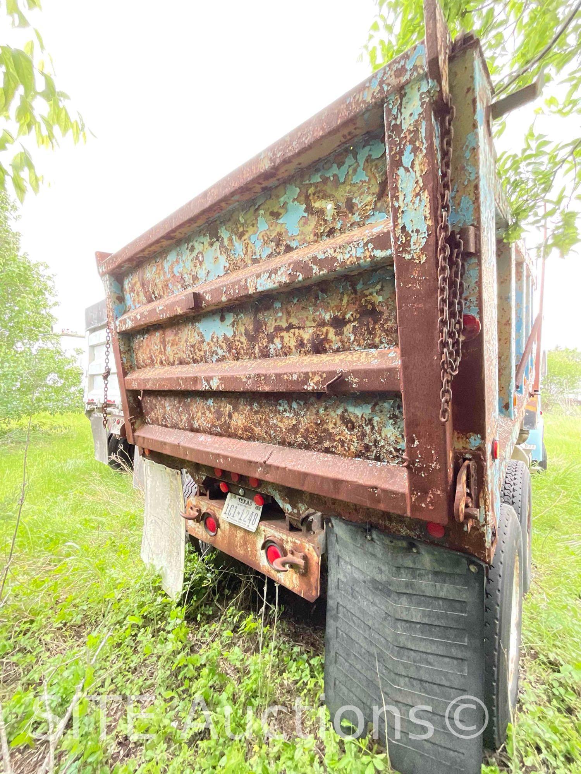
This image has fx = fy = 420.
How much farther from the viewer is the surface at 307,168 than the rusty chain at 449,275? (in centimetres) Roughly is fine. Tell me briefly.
By about 36 centimeters.
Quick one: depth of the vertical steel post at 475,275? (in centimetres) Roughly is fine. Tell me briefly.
Around 148 centimeters.
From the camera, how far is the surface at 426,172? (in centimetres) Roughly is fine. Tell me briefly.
Depth: 140 centimeters.
